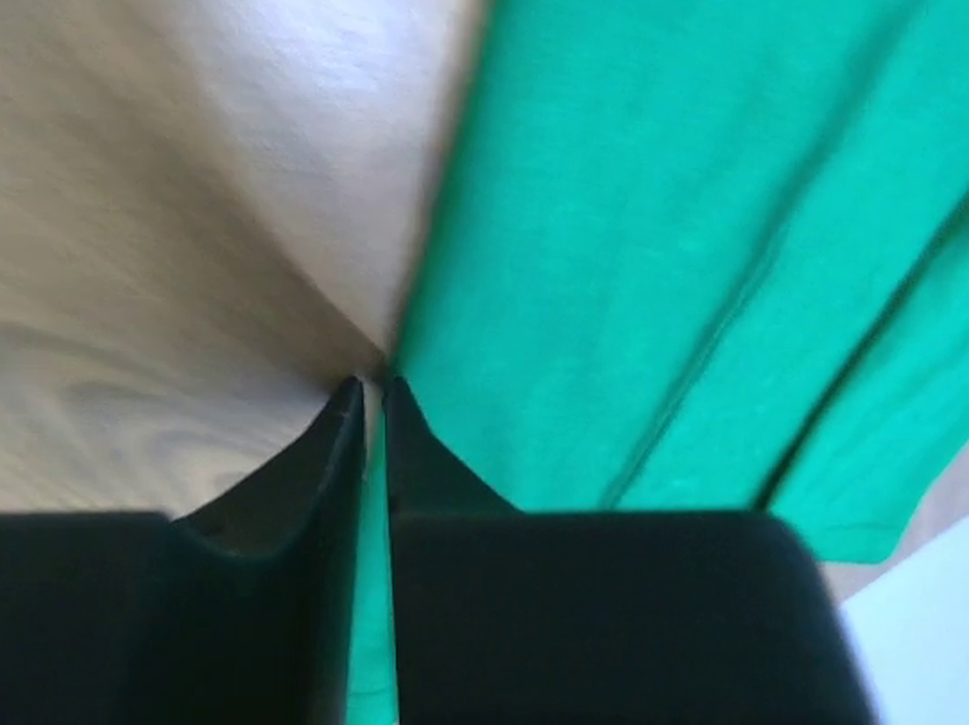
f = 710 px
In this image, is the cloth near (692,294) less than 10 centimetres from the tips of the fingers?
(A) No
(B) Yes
(B) Yes
